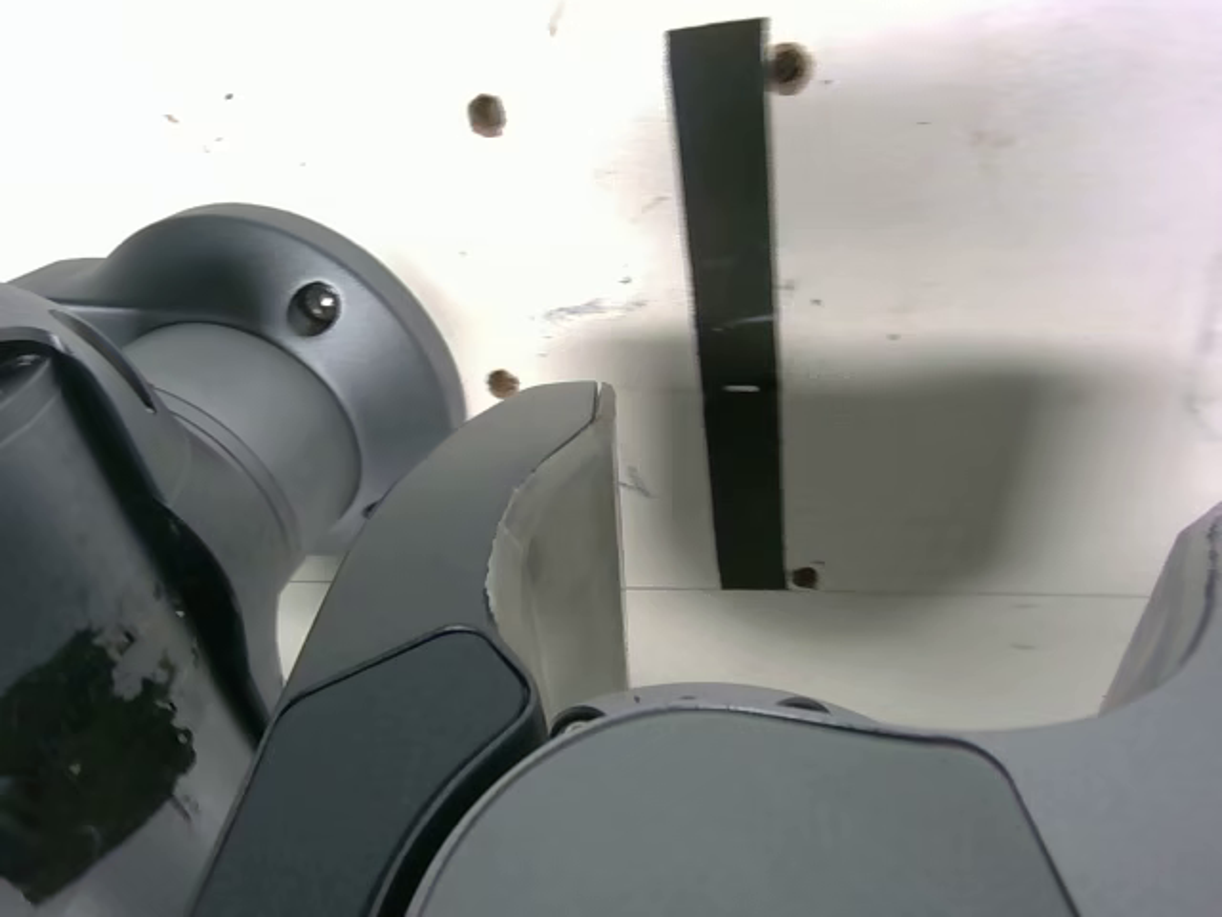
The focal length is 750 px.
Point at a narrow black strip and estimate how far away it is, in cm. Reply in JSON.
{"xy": [715, 58], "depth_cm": 14.9}
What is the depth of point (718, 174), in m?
0.161
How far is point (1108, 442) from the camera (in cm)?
18.0
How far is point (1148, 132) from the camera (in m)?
0.143
